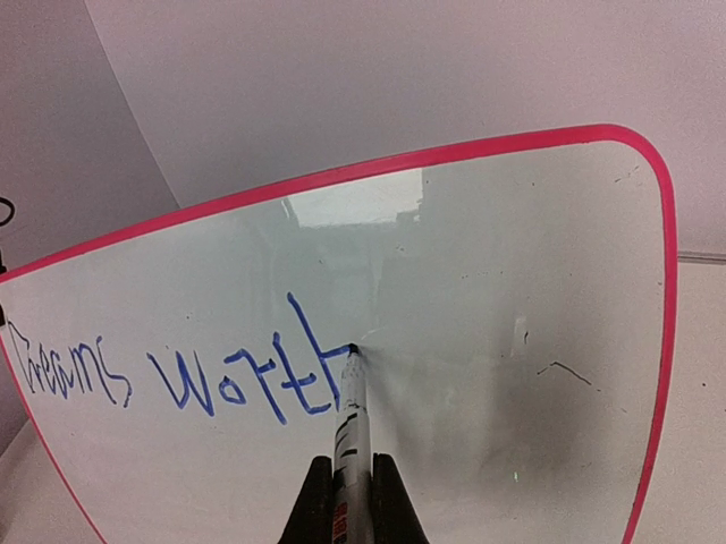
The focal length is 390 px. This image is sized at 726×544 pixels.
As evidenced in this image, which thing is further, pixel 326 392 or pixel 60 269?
pixel 60 269

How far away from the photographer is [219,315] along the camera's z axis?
6.18 inches

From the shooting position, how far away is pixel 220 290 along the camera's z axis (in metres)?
0.153

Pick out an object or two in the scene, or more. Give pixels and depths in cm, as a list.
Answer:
- white marker (354, 442): 9.7 cm

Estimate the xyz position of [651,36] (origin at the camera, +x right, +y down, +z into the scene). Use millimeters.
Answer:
(336, -266, 295)

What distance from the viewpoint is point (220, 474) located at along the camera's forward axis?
7.23 inches

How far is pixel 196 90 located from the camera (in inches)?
24.40

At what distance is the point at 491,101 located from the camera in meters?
0.444

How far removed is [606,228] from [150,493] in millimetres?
293

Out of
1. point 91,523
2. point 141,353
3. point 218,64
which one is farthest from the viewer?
point 218,64

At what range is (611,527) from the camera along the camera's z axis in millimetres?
137

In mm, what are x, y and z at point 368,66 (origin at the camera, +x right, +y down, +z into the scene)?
(19, -280, 481)

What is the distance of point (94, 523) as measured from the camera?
0.836ft

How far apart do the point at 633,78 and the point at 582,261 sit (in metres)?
0.403

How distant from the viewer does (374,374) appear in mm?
146

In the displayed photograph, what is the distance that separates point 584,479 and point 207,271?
0.187m

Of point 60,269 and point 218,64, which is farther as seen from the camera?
point 218,64

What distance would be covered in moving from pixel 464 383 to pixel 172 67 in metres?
0.729
